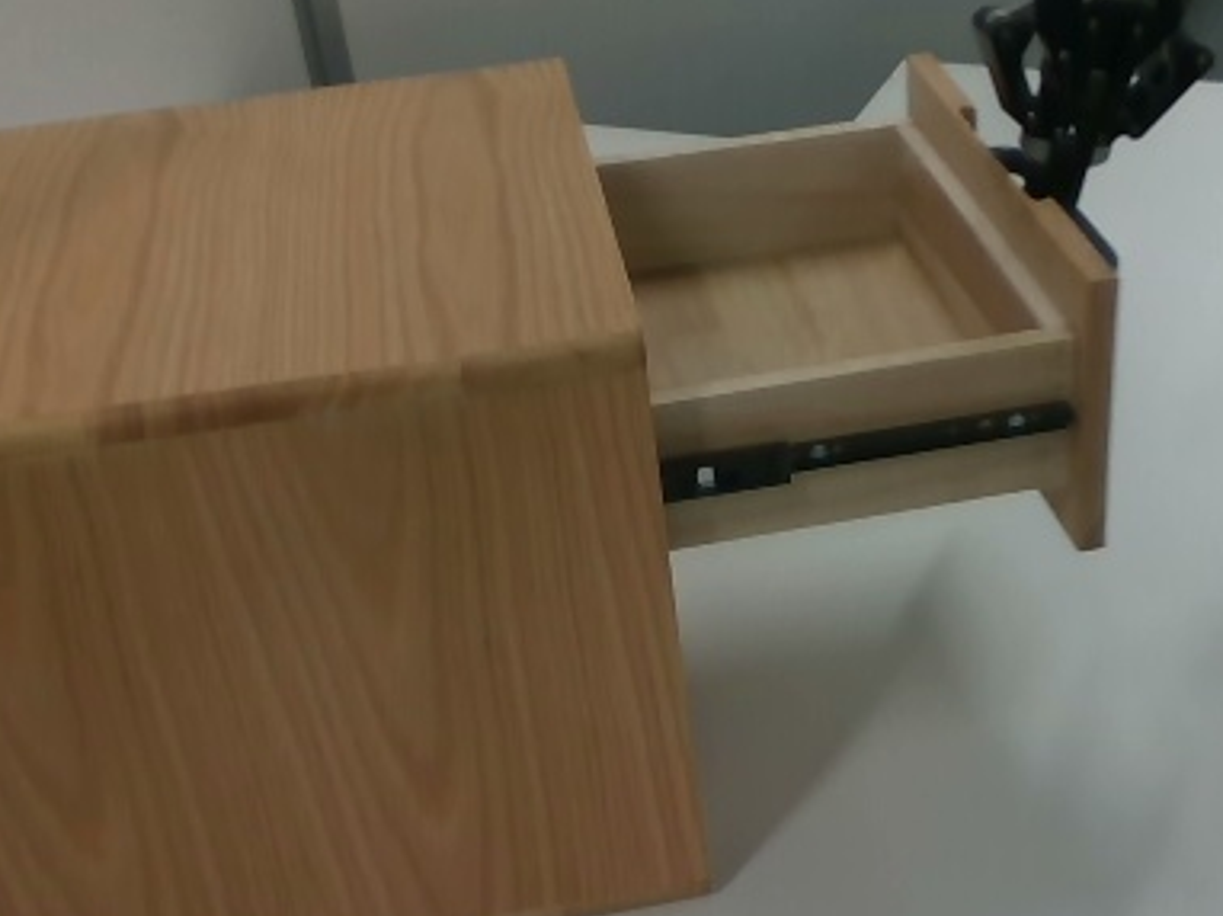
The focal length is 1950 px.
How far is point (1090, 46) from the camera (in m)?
0.99
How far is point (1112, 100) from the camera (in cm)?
100.9
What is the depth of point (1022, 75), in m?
0.99
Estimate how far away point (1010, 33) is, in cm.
97.7
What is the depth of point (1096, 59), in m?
1.00
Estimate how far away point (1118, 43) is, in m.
1.00
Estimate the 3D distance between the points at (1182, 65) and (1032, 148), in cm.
8.7
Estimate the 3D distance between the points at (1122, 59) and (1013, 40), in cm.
6.0
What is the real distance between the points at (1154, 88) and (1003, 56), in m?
0.09
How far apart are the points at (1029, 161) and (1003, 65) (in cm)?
6.4
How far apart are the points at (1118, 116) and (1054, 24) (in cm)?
7.1
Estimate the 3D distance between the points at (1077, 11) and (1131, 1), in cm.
3.0
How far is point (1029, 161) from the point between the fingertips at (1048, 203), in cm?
2.9
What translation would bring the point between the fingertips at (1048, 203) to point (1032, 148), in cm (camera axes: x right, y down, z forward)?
-1.1, -2.5, -1.8
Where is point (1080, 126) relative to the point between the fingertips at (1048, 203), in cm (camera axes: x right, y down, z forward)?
1.4, -3.7, -1.9
